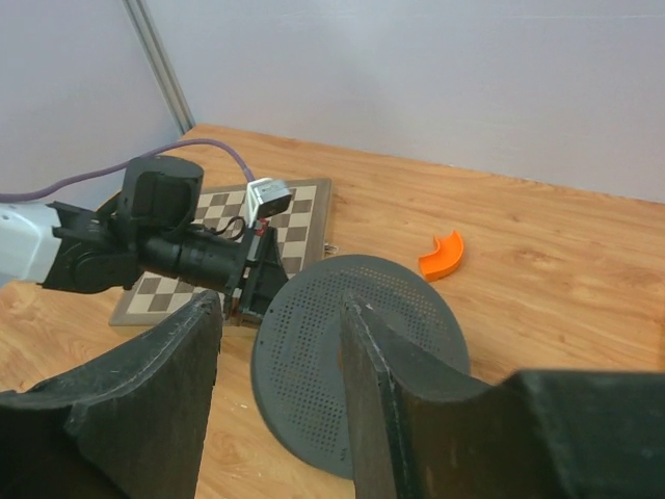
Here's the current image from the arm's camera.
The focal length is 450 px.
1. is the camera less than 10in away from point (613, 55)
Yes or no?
No.
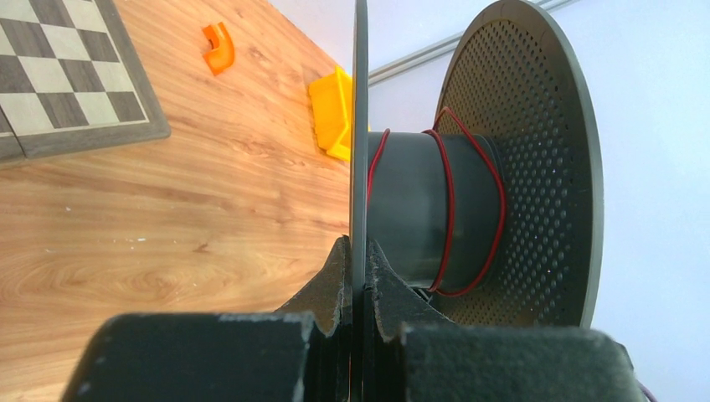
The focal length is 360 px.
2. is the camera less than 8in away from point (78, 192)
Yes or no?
No.
